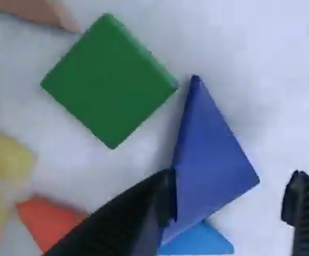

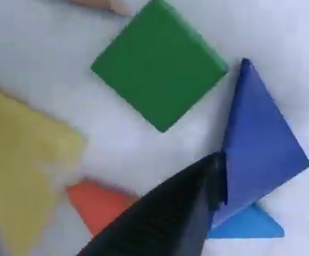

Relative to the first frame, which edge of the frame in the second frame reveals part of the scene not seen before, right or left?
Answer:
left
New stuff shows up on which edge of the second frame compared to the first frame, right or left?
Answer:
left
